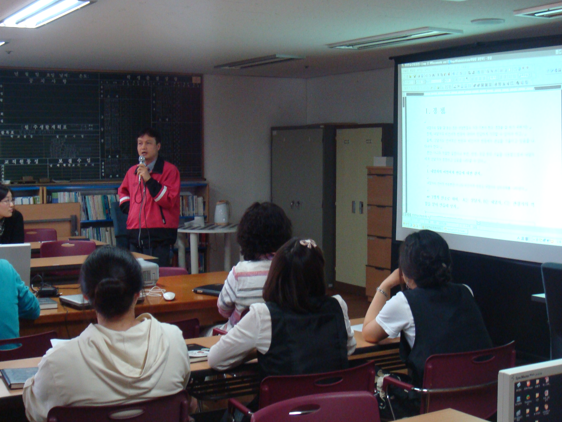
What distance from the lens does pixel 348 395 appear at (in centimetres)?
191

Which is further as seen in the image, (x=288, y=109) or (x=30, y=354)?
(x=288, y=109)

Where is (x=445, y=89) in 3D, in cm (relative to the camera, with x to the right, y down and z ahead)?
(125, -92, 481)

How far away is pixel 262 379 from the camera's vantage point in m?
2.24

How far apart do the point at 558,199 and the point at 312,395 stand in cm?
284

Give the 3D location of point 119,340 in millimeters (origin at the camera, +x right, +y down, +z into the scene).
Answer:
(-508, 404, 1981)

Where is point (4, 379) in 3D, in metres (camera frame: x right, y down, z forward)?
(-1.00, 0.61, 2.27)

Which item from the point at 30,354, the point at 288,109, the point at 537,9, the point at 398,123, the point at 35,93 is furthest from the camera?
the point at 288,109

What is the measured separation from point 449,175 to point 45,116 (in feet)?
15.5

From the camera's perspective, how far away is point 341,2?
13.2ft

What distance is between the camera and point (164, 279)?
430cm

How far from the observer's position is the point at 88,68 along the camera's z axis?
7.32 metres

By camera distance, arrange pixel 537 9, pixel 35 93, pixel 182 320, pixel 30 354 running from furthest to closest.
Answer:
1. pixel 35 93
2. pixel 537 9
3. pixel 182 320
4. pixel 30 354

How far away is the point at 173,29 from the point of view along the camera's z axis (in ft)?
16.2

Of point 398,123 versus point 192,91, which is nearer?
point 398,123

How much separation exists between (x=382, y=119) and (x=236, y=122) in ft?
6.69

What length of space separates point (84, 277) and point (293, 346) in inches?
31.6

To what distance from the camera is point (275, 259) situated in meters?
2.42

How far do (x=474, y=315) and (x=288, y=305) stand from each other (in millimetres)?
890

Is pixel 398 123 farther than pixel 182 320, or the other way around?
pixel 398 123

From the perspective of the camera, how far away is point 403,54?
5935 millimetres

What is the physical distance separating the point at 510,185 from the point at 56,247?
11.8 ft

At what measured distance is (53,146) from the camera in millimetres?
7288
